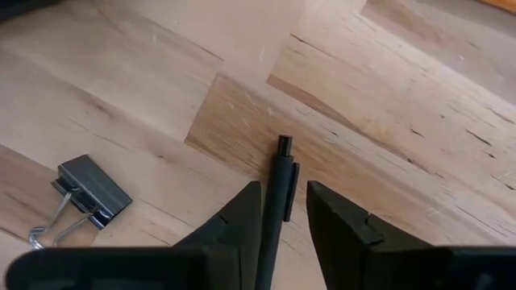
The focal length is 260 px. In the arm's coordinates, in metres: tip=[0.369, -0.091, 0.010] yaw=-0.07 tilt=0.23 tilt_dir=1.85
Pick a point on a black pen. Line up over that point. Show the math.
Black pen: at (280, 185)
Spot straight below the gripper: (287, 181)
Error right in the picture: about -0.003 m
Error up in the picture: about -0.002 m
Picture right, in the arm's axes = (cos(yaw), sin(yaw)) = (cos(-0.07), sin(-0.07)) = (0.998, -0.070)
Picture up, in the arm's axes = (-sin(yaw), cos(yaw)) = (0.070, 0.998)
Move = error right * picture right + error up * picture up = -0.003 * (0.998, -0.070) + (-0.002) * (0.070, 0.998) = (-0.003, -0.002) m
New position = tip + move = (0.369, -0.091) + (-0.003, -0.002) = (0.366, -0.093) m
Length of the move = sqrt((-0.003)^2 + (-0.002)^2) = 0.004 m
Lined up to begin with (within 0.02 m)? 0.004 < 0.02, so yes
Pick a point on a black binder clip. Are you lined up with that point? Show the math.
Black binder clip: at (85, 200)
Spot straight below the gripper: (287, 181)
Error right in the picture: about -0.096 m
Error up in the picture: about -0.010 m
Picture right, in the arm's axes = (cos(yaw), sin(yaw)) = (cos(-0.07), sin(-0.07)) = (0.998, -0.070)
Picture up, in the arm's axes = (-sin(yaw), cos(yaw)) = (0.070, 0.998)
Move = error right * picture right + error up * picture up = -0.096 * (0.998, -0.070) + (-0.010) * (0.070, 0.998) = (-0.097, -0.003) m
New position = tip + move = (0.369, -0.091) + (-0.097, -0.003) = (0.272, -0.094) m
Length of the move = sqrt((-0.097)^2 + (-0.003)^2) = 0.097 m
Lined up (within 0.02 m)? 0.097 >= 0.02, so no
